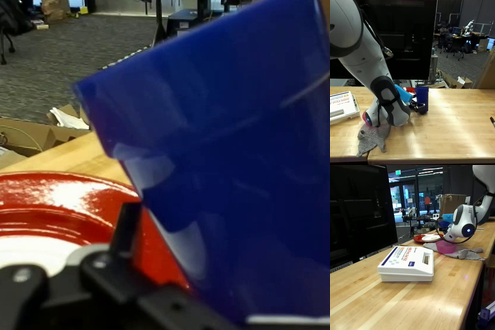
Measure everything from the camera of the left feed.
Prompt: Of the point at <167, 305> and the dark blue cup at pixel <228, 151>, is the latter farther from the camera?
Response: Yes

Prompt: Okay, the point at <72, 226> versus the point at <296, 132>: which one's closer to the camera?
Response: The point at <296, 132>

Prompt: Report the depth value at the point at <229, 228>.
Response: Approximately 121 millimeters

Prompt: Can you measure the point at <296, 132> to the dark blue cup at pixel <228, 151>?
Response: Approximately 18 millimeters

